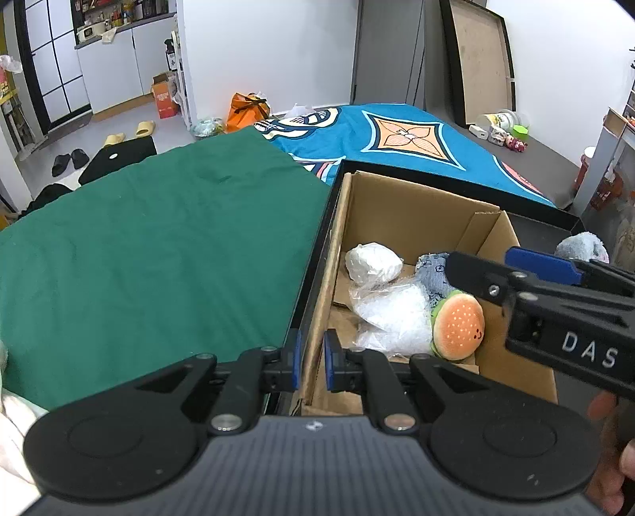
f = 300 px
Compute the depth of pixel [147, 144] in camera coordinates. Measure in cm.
96.2 cm, roughly.
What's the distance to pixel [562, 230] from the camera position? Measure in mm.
Approximately 349 mm.
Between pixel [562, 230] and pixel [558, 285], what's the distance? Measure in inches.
They're about 16.6 in apart.
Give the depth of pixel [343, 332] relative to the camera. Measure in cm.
Roughly 24.3 cm.
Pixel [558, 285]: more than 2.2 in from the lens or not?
Yep
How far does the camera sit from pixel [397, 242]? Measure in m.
Estimated at 0.281 m.
